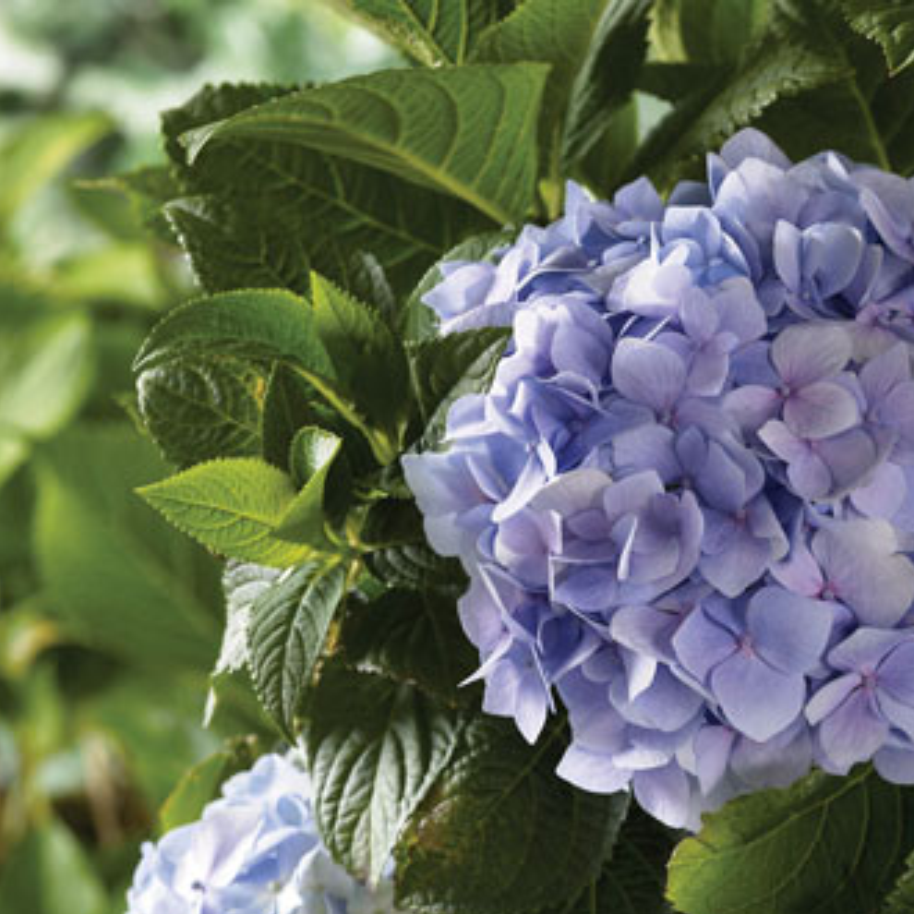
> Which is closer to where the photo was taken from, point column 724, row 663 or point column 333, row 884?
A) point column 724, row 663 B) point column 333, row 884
A
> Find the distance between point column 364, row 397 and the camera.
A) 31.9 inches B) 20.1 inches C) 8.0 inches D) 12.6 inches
A
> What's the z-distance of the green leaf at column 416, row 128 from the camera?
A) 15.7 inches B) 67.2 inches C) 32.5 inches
C
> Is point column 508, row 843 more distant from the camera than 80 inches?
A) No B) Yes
A
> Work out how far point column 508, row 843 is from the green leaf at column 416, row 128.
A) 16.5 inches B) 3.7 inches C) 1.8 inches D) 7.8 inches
D
